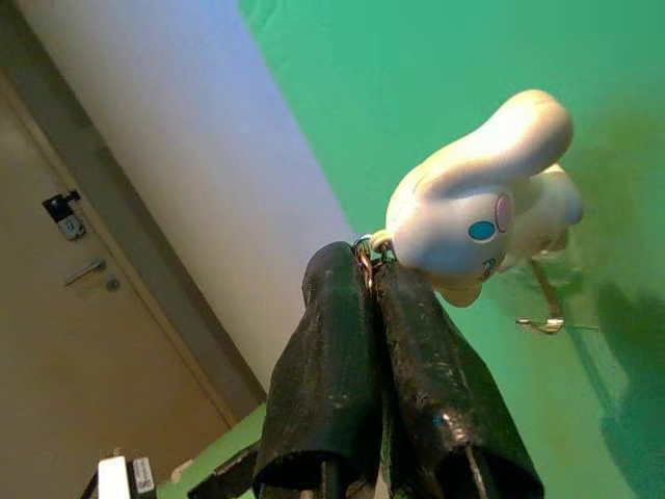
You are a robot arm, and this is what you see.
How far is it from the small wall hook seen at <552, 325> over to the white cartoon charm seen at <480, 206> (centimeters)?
6.4 cm
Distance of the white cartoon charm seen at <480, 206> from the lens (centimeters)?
8.6 cm
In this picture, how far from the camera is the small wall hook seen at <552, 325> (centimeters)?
12.7 cm
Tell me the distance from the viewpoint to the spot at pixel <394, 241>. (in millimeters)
91 mm
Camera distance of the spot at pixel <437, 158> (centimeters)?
8.8 cm
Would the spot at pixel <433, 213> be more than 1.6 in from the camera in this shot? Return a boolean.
true
